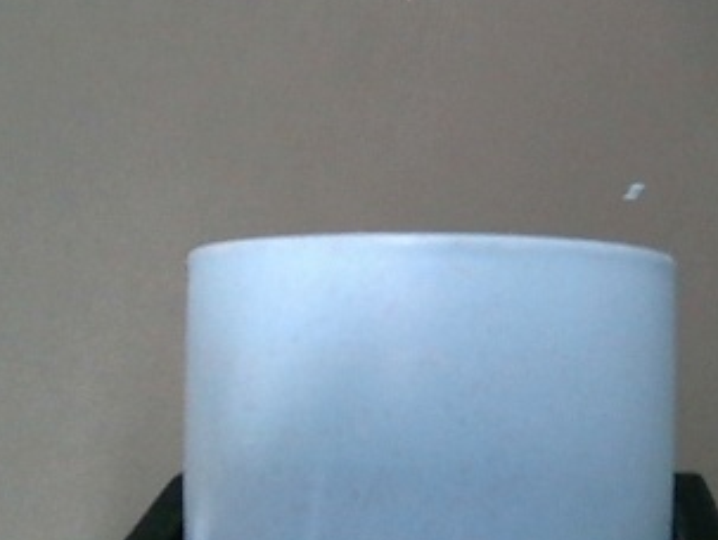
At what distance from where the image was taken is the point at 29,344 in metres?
0.53

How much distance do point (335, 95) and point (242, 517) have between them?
0.39 meters

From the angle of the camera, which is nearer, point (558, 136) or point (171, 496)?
point (171, 496)

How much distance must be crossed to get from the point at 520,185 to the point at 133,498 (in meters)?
0.28

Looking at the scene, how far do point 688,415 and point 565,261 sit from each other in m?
0.44

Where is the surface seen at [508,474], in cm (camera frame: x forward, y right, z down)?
(10.3, 1.7, 2.3)

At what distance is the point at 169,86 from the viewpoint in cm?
48.5

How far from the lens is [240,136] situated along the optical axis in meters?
0.49

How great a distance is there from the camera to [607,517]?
0.359 ft

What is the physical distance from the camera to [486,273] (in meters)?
0.10

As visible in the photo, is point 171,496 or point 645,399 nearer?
point 645,399

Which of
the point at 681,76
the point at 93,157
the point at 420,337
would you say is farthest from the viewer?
the point at 93,157

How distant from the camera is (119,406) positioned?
0.53 m

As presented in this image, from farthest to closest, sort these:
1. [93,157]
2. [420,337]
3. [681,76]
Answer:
[93,157] → [681,76] → [420,337]

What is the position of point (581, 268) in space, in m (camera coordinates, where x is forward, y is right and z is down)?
(0.107, 0.026, 0.000)

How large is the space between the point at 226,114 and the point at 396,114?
8.9 cm

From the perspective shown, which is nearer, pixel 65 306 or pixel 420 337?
pixel 420 337

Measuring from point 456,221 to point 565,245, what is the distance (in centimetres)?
38.8

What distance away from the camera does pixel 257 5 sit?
1.546 ft

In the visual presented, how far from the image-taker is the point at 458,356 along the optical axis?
0.335 ft

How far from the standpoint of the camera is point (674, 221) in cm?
48.3

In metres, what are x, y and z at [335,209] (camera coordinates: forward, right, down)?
(0.495, -0.011, -0.033)

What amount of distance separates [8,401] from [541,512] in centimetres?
48.2
